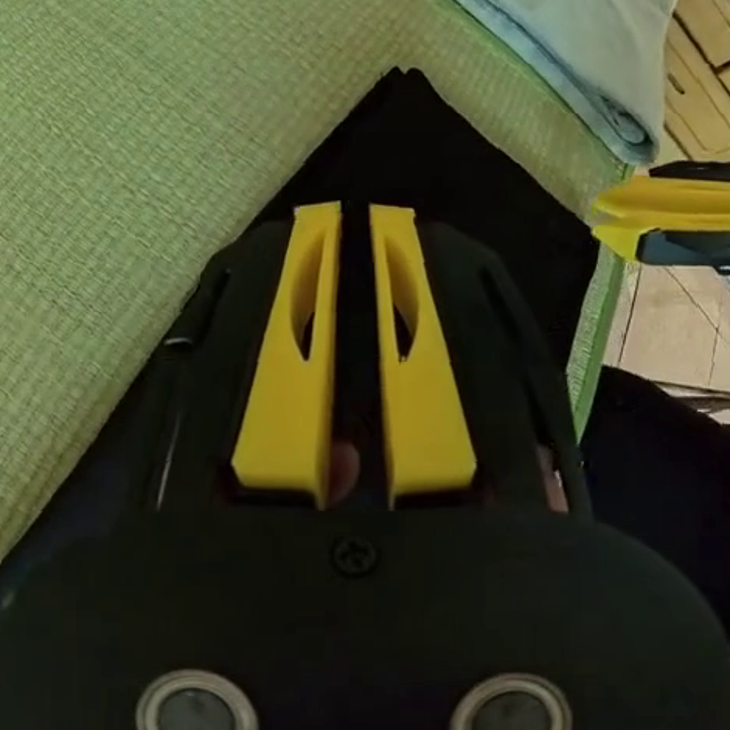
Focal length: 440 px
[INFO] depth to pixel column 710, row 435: 38.0cm
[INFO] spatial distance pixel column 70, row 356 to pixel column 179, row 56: 21.7cm
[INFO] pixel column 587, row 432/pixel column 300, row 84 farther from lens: pixel column 587, row 432
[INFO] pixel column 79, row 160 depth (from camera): 21.9cm
